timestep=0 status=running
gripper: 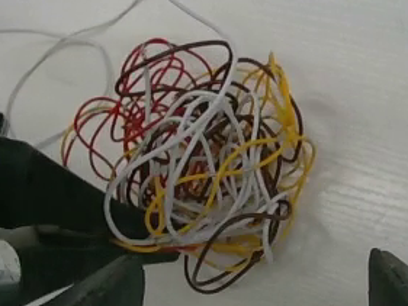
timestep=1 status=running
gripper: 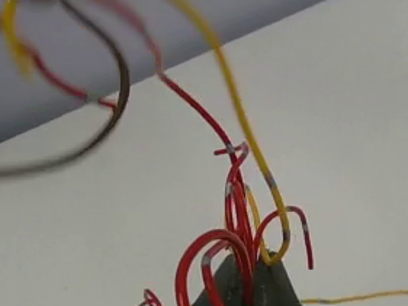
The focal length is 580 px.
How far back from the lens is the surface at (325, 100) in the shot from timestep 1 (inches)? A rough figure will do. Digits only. 18
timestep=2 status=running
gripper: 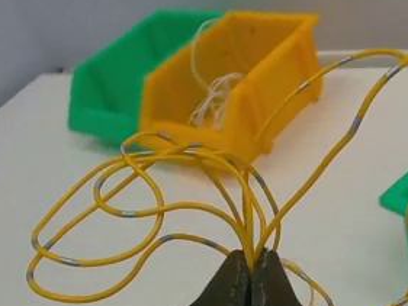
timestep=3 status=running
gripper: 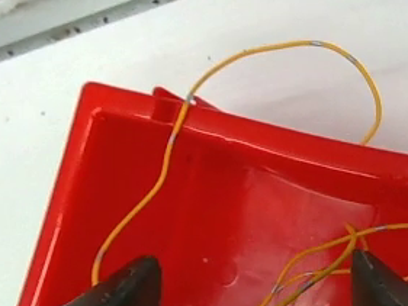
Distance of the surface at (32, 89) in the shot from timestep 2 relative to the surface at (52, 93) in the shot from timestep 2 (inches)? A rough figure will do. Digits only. 2
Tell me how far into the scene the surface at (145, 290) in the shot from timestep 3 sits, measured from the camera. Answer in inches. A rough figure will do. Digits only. 5
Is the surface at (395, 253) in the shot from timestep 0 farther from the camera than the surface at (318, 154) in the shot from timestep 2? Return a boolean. False
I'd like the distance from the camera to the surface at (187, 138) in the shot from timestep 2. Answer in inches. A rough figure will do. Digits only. 21
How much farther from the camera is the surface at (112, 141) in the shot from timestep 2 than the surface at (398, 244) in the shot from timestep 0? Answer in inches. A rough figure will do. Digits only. 15
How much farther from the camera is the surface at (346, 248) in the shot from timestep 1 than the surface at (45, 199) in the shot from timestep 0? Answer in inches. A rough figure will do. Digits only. 6
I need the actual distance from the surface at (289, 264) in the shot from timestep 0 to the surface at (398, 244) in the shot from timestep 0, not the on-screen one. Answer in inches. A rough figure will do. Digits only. 2
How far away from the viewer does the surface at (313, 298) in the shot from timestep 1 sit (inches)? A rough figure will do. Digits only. 13
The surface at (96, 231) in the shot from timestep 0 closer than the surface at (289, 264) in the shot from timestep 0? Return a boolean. True
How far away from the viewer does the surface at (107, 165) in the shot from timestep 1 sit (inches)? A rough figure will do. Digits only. 20
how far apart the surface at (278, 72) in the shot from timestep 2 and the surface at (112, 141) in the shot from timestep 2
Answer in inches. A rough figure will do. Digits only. 8
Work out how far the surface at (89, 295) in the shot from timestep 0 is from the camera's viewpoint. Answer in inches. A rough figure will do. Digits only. 4
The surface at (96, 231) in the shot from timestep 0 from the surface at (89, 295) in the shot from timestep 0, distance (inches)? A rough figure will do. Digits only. 4
